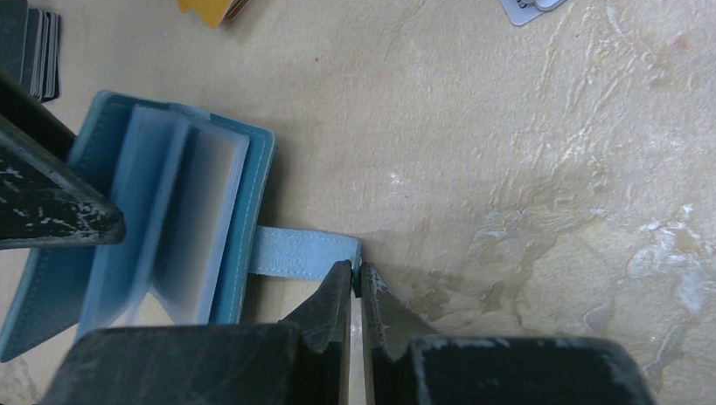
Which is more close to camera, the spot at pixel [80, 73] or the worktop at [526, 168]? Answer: worktop at [526, 168]
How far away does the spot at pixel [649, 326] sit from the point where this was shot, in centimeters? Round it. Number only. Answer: 11
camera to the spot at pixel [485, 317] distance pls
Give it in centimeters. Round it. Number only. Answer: 13
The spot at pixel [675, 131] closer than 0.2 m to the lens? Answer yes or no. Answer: yes
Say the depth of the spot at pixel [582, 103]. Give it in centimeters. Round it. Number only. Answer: 12
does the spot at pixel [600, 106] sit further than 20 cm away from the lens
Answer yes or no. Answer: no
